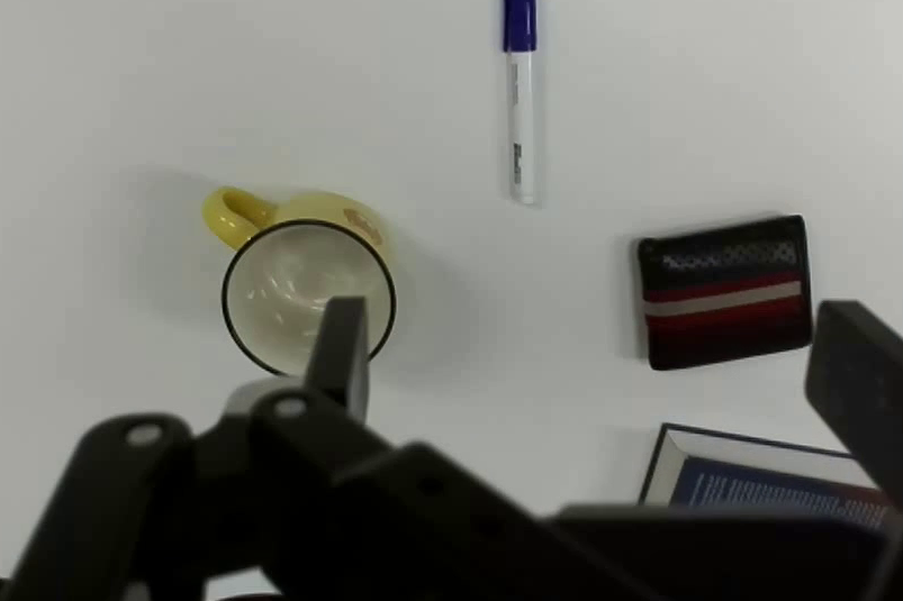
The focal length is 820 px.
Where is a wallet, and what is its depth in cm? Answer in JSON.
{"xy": [721, 275], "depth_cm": 52.8}
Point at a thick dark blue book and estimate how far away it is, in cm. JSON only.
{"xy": [716, 470], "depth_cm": 54.0}
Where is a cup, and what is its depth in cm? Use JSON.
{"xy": [306, 242], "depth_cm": 50.5}
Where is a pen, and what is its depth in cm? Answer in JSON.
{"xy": [521, 23], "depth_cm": 48.6}
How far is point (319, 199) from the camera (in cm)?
50.9
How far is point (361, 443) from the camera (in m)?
0.107
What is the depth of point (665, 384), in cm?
56.9
